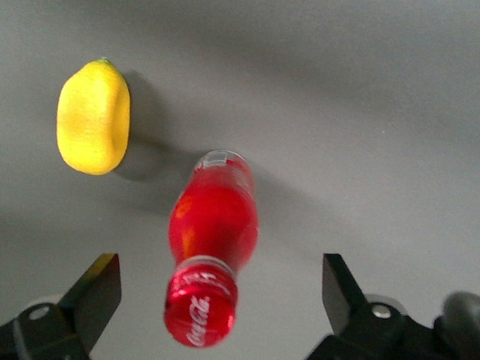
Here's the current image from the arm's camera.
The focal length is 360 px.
Please check if the yellow lemon's width goes beyond 7 cm. Return a boolean. false
wondering how long the yellow lemon is
Use centimeters. Tell me briefly. About 8.2 cm, I think.
